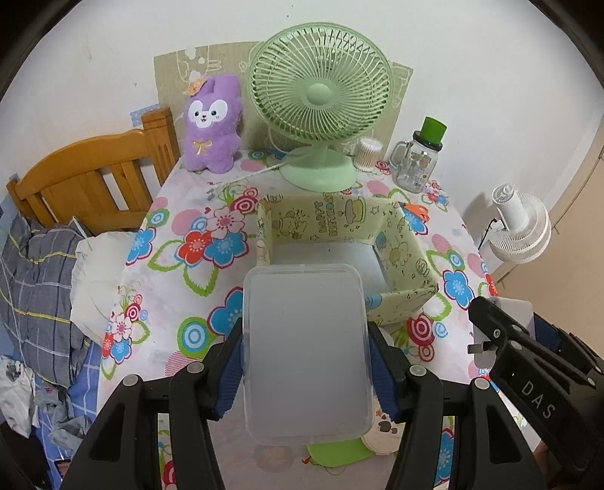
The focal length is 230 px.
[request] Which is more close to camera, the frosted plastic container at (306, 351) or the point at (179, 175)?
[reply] The frosted plastic container at (306, 351).
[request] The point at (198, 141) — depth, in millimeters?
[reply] 396 millimetres.
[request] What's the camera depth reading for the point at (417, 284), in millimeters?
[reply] 265 millimetres.
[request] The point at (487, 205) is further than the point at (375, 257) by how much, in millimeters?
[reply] 361 millimetres.
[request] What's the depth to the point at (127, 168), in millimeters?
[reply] 469 millimetres.
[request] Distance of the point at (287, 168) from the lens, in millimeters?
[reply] 471 millimetres.
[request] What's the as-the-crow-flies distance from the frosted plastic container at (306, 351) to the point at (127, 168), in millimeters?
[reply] 697 millimetres.
